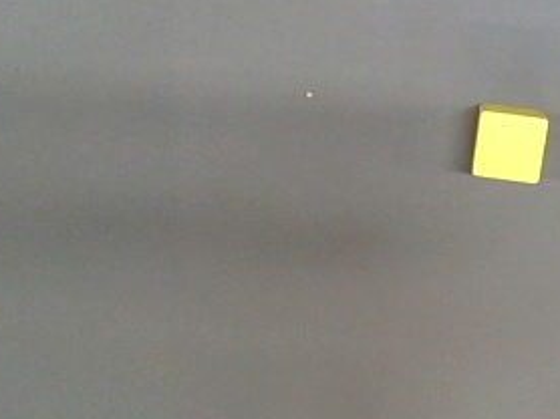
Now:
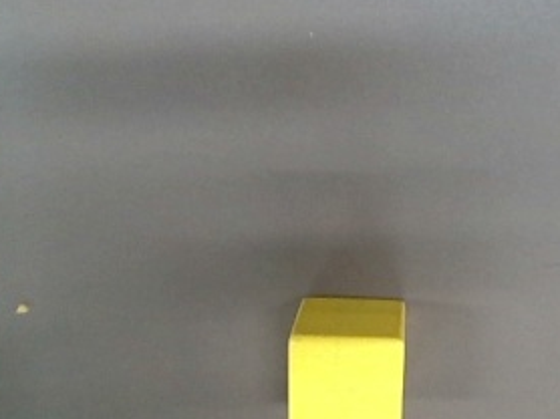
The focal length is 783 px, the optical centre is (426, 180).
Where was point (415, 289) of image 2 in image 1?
[552, 105]
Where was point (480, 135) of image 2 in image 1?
out of view
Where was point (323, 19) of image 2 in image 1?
out of view
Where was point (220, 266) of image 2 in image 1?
[432, 79]
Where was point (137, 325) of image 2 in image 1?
[375, 112]
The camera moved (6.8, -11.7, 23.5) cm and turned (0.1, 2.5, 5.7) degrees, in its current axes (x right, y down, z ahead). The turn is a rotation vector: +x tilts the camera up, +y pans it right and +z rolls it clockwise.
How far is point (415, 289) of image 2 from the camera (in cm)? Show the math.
Same point in image 1: (552, 105)
Lens distortion: small
Without the rotation = (552, 105) rotated by (-0.1, -2.5, -5.7) degrees = (509, 96)
Shift in y = 96 − 289 = -193 px
Pixels from centre = 96 − 180 = -84 px
Depth = (focal length × move down − pixels from centre × move ahead) / shift = (783 × (-11.7) − (-84) × 23.5) / (-193) = (-9161.1 − (-1974)) / (-193) = -7187.1 / (-193) = 37.2 cm
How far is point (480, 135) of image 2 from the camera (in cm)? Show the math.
Same point in image 1: out of view, so can't triangulate
Estimated depth ≈ 35.6 cm
